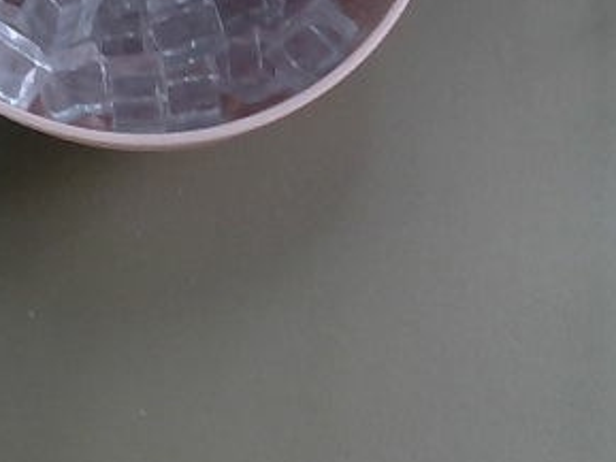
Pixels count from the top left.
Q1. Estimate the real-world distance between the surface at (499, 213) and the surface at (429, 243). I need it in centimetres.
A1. 3.2

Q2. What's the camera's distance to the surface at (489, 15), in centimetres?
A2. 42.6

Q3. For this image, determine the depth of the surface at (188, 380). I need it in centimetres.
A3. 38.3

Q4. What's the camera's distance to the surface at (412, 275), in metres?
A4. 0.404

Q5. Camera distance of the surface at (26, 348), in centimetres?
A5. 37.5

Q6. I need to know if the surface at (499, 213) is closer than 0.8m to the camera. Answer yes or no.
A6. yes

